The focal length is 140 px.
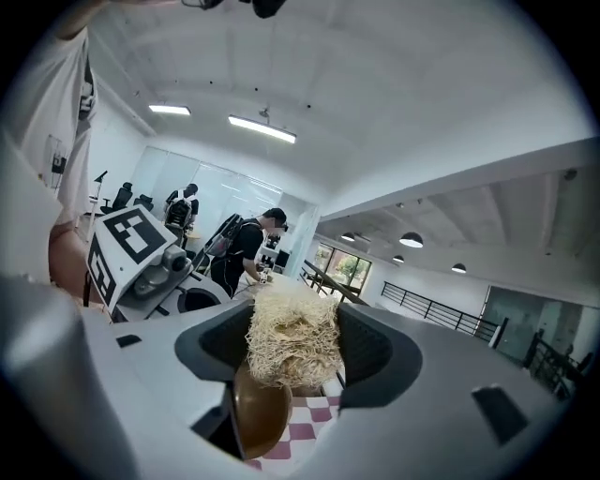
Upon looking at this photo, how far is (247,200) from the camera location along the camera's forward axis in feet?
10.720

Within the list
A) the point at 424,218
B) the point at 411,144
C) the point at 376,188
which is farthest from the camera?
the point at 424,218

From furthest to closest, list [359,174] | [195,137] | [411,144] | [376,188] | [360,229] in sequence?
[360,229] → [195,137] → [359,174] → [376,188] → [411,144]

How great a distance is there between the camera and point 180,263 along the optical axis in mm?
130

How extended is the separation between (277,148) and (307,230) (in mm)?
2214

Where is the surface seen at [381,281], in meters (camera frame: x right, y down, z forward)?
(4.810, 2.613, 7.235)

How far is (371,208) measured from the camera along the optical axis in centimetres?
191.8

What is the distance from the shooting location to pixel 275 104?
7.299ft

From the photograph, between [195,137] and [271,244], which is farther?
[271,244]

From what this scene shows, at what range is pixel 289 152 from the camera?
3307 mm

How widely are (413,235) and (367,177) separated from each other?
1.705 m

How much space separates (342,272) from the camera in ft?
23.038

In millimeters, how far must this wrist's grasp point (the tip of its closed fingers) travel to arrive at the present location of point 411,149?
1901

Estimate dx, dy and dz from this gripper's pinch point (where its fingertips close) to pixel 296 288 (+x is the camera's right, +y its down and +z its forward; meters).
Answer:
(0.003, 0.654, 1.750)

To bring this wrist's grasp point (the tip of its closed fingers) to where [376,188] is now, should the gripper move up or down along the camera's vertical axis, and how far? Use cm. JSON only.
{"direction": "up", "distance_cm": 66.6}

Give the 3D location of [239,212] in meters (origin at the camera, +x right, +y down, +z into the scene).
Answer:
(-1.374, -0.569, 3.236)

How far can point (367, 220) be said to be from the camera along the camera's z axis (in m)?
5.949

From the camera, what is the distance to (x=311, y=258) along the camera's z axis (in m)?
6.762

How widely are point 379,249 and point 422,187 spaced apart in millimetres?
5375

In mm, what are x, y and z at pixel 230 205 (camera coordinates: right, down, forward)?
(-1605, -729, 3190)

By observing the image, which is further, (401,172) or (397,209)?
(397,209)

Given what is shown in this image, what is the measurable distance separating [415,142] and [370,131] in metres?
1.422

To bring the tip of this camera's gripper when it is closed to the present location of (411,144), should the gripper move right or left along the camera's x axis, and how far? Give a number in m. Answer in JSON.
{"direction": "right", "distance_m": 1.264}

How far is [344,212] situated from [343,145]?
5.059 feet

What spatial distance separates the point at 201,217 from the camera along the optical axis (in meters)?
3.064

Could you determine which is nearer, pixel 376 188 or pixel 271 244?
pixel 376 188

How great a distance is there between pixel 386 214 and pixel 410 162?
4.234 metres
